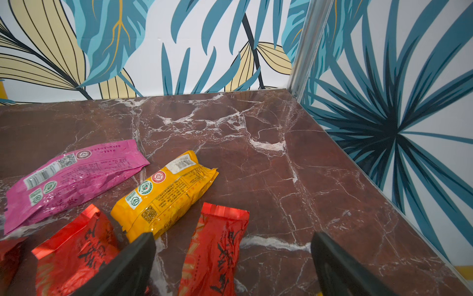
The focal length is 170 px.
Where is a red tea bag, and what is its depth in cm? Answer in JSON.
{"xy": [211, 261], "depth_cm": 14.5}
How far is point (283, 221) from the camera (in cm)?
20.5
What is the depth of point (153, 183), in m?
0.185
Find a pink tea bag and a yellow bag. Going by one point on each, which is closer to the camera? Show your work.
Pink tea bag: pixel (84, 172), depth ≈ 19.8 cm
Yellow bag: pixel (148, 211), depth ≈ 17.1 cm
Depths: 17.1 < 19.8
Closer to the camera: yellow bag
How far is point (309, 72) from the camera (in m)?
0.450
